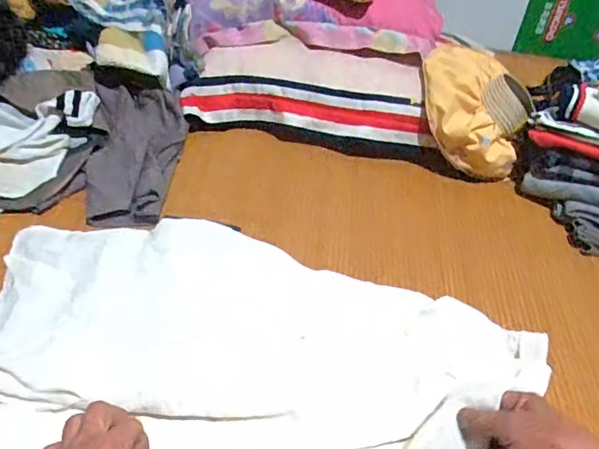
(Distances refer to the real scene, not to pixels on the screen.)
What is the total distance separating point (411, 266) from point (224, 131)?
0.344m

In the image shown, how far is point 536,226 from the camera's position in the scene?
70.0cm

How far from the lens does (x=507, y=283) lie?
63.4 centimetres

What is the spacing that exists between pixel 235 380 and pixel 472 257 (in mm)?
357

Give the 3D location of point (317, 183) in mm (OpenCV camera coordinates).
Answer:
(26, -58, 711)

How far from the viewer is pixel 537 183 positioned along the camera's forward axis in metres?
0.725

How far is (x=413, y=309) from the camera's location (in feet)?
1.832

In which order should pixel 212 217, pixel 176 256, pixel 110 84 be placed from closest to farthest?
1. pixel 176 256
2. pixel 212 217
3. pixel 110 84

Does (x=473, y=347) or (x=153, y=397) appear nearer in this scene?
(x=153, y=397)

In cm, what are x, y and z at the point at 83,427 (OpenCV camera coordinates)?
(-17.6, 16.6, 40.8)

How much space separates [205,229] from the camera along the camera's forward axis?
0.616m

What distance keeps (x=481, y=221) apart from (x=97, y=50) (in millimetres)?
615

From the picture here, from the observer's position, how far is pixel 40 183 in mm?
657

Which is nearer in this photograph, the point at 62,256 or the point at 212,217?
the point at 62,256

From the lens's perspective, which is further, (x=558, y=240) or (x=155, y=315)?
(x=558, y=240)

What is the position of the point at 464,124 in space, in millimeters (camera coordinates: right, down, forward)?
(234, -141, 706)

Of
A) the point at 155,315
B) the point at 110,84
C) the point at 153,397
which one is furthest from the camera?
the point at 110,84

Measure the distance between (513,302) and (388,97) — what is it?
0.343m

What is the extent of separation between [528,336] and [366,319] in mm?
182

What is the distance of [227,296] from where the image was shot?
1.796ft

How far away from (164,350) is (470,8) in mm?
925

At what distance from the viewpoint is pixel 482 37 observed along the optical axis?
105.0 centimetres

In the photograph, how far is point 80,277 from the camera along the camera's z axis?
1.855 feet
